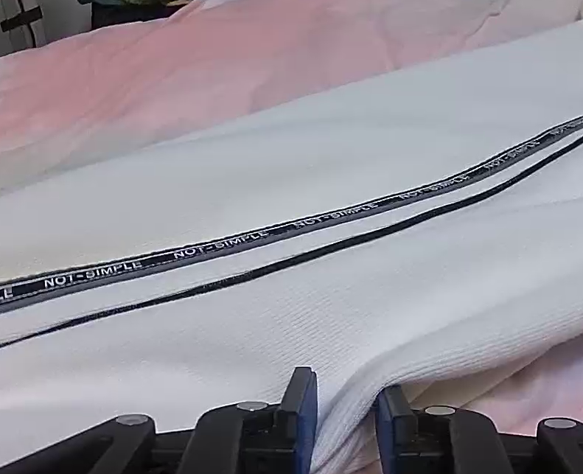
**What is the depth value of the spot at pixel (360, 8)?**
53.9 cm

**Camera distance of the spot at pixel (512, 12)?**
54.9 cm

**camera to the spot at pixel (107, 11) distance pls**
143.7 cm

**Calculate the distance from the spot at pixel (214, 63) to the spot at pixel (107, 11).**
117.2 cm

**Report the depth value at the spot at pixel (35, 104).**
44.9 cm

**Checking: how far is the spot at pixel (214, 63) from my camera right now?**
47.8 cm

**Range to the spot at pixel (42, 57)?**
52.0 cm

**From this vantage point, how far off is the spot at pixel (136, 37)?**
54.3 cm

